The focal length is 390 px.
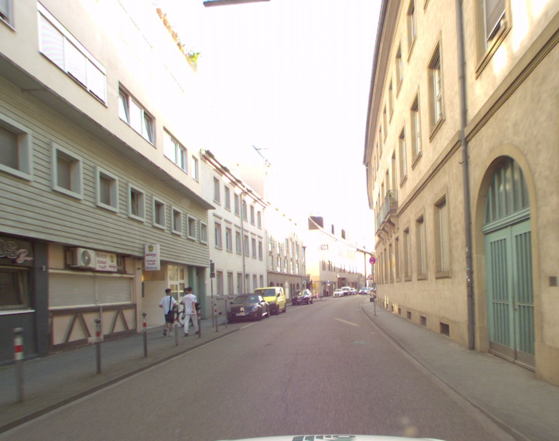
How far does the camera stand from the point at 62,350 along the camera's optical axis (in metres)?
10.7

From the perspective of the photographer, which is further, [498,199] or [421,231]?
[421,231]

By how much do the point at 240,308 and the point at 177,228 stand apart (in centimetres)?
501

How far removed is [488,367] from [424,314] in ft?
21.8

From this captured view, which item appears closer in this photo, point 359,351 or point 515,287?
point 515,287

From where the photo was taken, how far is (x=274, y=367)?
7.35 metres

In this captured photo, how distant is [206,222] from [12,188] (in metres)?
14.0

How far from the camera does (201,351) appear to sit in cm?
1010

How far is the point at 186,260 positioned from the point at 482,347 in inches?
588

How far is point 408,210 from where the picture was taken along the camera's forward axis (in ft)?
52.2

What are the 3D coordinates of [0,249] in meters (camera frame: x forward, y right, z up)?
(9.16, -6.01, -0.71)

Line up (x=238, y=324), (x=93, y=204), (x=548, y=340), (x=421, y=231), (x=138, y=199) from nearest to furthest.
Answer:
(x=548, y=340) → (x=93, y=204) → (x=421, y=231) → (x=138, y=199) → (x=238, y=324)

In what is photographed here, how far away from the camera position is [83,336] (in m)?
11.7

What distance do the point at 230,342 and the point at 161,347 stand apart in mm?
2049

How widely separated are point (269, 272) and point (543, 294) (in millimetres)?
34192

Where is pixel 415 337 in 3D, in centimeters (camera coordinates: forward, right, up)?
(1038, 390, -326)

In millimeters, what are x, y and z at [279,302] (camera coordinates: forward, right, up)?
(26168, 117, -5585)

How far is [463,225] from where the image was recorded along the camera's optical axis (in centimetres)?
899

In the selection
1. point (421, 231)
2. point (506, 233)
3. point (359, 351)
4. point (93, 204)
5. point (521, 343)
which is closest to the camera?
point (521, 343)

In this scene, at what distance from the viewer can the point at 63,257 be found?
11335 mm

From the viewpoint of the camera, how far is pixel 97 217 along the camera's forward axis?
12.6m

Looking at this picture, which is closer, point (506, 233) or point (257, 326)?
point (506, 233)

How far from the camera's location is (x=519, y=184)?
6793mm
